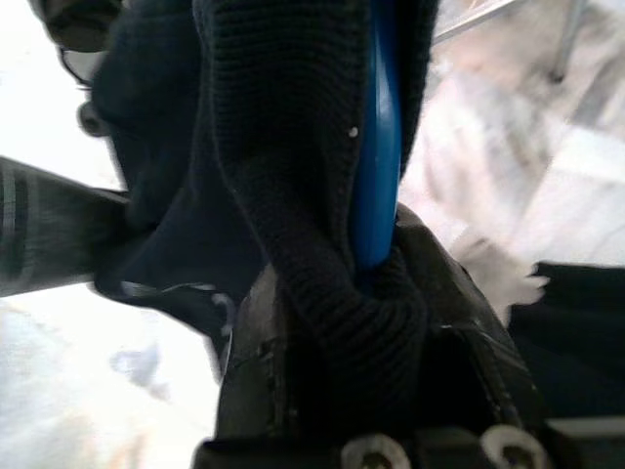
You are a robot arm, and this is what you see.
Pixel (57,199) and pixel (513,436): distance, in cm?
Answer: 28.1
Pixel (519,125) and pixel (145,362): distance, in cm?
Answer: 97.3
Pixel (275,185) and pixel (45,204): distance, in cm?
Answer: 24.5
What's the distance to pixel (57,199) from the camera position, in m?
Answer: 0.255
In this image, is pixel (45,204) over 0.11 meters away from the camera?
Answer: Yes
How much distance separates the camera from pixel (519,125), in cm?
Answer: 91.5
